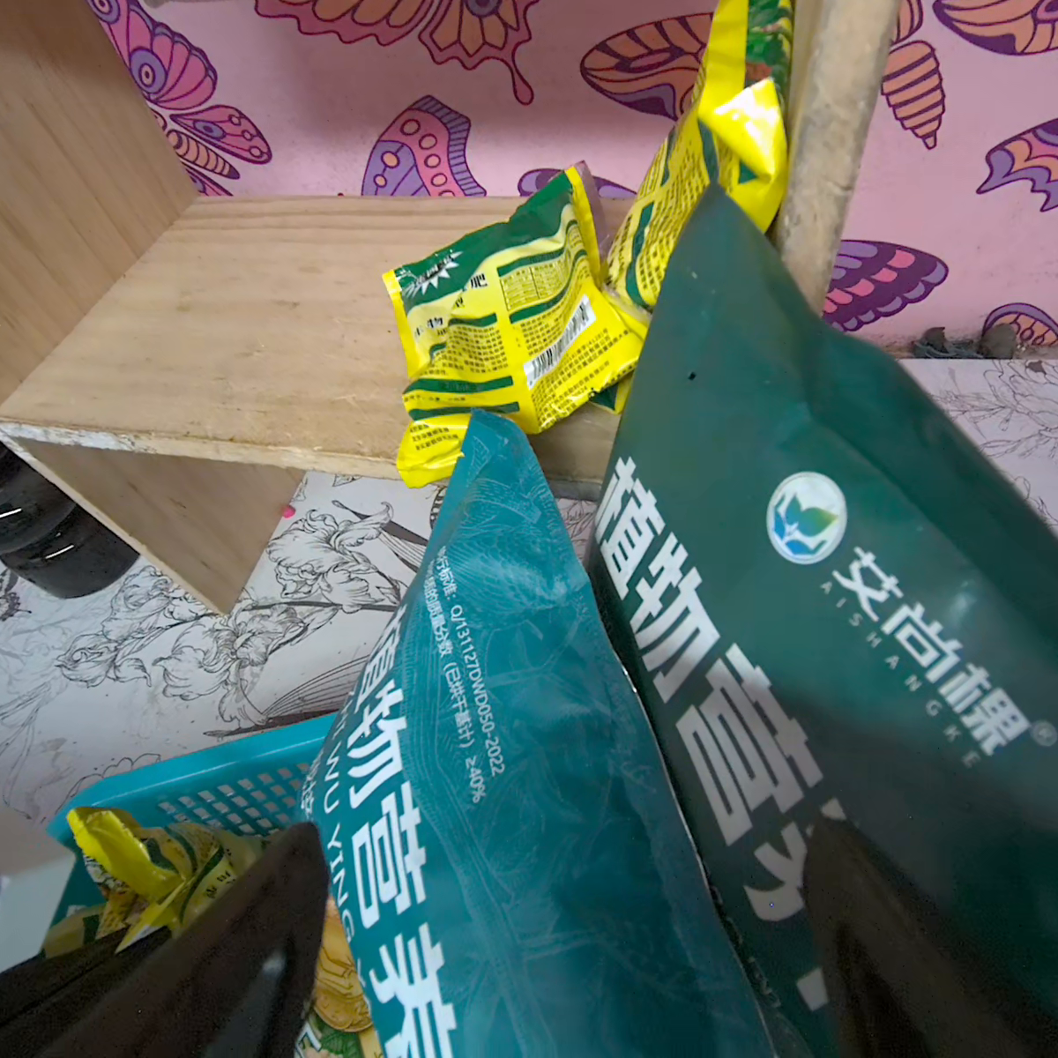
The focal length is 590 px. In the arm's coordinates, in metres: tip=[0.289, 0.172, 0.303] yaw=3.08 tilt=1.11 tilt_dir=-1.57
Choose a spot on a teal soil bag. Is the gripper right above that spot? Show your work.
Teal soil bag: pixel (888, 666)
Spot straight below the gripper: (605, 904)
Offset right in the picture ≈ 0.060 m
Offset up in the picture ≈ 0.032 m
Picture right, in the arm's axes = (cos(yaw), sin(yaw)) = (cos(3.08), sin(3.08)) = (-0.998, 0.062)
Picture up, in the arm's axes = (-sin(yaw), cos(yaw)) = (-0.062, -0.998)
Move = offset right · picture right + offset up · picture up = 0.060 · (-0.998, 0.062) + 0.032 · (-0.062, -0.998) = (-0.062, -0.028) m
New position = tip + move = (0.289, 0.172) + (-0.062, -0.028) = (0.227, 0.144) m
Length of the move = √((-0.062)² + (-0.028)²) = 0.068 m
Lined up (within 0.02 m)? 0.068 ≥ 0.02, so no
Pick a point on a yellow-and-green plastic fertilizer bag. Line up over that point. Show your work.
Yellow-and-green plastic fertilizer bag: pixel (517, 339)
Spot straight below the gripper: (605, 904)
Offset right in the picture ≈ -0.030 m
Offset up in the picture ≈ 0.188 m
Picture right, in the arm's axes = (cos(yaw), sin(yaw)) = (cos(3.08), sin(3.08)) = (-0.998, 0.062)
Picture up, in the arm's axes = (-sin(yaw), cos(yaw)) = (-0.062, -0.998)
Move = offset right · picture right + offset up · picture up = -0.030 · (-0.998, 0.062) + 0.188 · (-0.062, -0.998) = (0.018, -0.189) m
New position = tip + move = (0.289, 0.172) + (0.018, -0.189) = (0.307, -0.017) m
Length of the move = √(0.018² + (-0.189)²) = 0.190 m
Lined up to begin with (within 0.02 m)? 0.190 ≥ 0.02, so no
